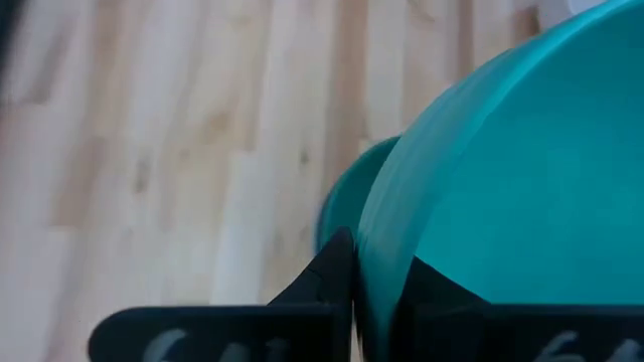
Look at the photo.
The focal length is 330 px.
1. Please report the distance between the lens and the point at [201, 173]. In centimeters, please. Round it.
32 cm
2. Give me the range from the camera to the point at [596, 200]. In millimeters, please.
131 mm
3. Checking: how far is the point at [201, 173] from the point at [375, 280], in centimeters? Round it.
29 cm
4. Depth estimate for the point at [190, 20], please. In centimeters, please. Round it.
35 cm
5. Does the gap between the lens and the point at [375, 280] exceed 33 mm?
Yes
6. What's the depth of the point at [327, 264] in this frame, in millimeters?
76 mm
